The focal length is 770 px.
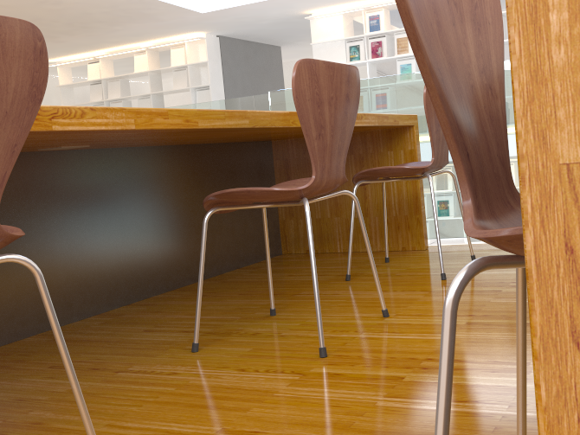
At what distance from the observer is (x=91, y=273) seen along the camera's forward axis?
2580 mm

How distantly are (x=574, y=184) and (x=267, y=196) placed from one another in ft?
5.22

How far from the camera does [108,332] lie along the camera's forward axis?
2.29 metres

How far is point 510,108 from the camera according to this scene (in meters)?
3.32

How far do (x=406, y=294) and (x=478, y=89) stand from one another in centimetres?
170

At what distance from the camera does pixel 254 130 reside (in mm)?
2280

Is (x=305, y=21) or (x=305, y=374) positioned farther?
(x=305, y=21)

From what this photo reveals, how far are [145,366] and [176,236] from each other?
3.89ft

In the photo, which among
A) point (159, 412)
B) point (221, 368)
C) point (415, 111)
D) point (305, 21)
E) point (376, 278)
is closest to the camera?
point (159, 412)

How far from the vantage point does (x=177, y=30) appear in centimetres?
1047

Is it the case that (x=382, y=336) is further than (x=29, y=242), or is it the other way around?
(x=29, y=242)

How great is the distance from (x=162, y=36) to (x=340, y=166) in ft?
30.8

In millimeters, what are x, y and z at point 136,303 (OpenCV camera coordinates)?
(-548, 305, 2758)

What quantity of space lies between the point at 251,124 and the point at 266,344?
1.99 ft

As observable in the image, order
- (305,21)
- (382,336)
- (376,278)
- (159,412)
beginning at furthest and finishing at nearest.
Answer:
(305,21) > (376,278) > (382,336) > (159,412)

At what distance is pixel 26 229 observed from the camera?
234 cm

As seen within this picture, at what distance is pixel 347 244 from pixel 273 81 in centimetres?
925

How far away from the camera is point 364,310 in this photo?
2258 mm

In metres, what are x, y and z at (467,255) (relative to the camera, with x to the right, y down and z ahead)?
(0.73, 0.16, 3.14)

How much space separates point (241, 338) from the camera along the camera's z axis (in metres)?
2.05

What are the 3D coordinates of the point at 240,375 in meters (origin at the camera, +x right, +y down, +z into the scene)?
(-0.11, 0.35, 1.69)

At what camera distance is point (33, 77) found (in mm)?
1101

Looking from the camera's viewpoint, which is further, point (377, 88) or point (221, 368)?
point (377, 88)
